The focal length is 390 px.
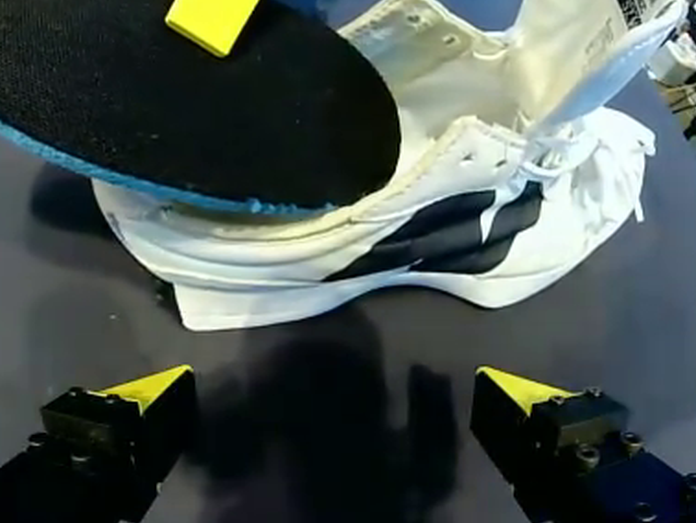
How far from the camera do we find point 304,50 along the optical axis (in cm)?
11.1

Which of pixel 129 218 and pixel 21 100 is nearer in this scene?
pixel 21 100

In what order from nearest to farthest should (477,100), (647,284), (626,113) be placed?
(477,100) → (647,284) → (626,113)

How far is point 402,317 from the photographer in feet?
0.64

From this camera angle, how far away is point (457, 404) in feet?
0.60

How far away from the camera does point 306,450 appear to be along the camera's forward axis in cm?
17.1

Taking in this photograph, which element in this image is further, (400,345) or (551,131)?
(400,345)

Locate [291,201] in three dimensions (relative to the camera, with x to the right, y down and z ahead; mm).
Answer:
(-15, -15, 99)

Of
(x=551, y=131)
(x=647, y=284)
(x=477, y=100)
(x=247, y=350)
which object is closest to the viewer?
(x=551, y=131)

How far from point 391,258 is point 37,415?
211 millimetres

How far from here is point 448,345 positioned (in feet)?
0.63

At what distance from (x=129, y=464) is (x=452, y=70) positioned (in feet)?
0.53

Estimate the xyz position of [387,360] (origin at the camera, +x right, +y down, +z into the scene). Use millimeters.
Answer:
(20, 49, 188)

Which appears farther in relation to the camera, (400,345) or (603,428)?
(400,345)

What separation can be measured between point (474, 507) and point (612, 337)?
131mm

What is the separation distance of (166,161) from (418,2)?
0.306 feet

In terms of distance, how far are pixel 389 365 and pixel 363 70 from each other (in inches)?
5.29

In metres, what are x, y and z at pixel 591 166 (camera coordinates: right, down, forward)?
(0.108, -0.039, 0.144)

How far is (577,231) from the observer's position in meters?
0.17

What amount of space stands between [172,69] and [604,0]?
134mm

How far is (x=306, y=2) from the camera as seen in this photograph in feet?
0.89

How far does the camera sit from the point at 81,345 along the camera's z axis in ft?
0.57

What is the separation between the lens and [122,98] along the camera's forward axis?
0.07 metres
